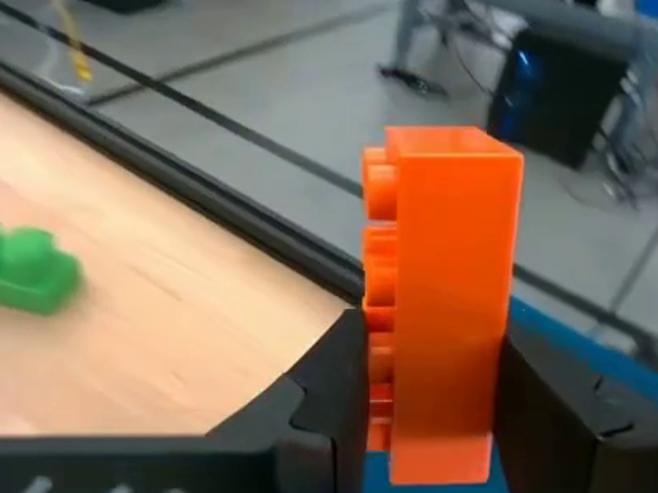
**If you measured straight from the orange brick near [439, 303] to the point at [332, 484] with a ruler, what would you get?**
Roughly 4.0 centimetres.

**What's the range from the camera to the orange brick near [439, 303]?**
Roughly 9.0 centimetres.

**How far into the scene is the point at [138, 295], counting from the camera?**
Roughly 30.7 centimetres.

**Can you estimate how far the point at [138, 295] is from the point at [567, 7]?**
Roughly 218.2 centimetres.

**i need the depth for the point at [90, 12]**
Roughly 269.9 centimetres.

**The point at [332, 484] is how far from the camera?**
Roughly 6.0 centimetres.

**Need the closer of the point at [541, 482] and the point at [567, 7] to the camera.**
The point at [541, 482].

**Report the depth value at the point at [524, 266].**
Roughly 171.9 centimetres.

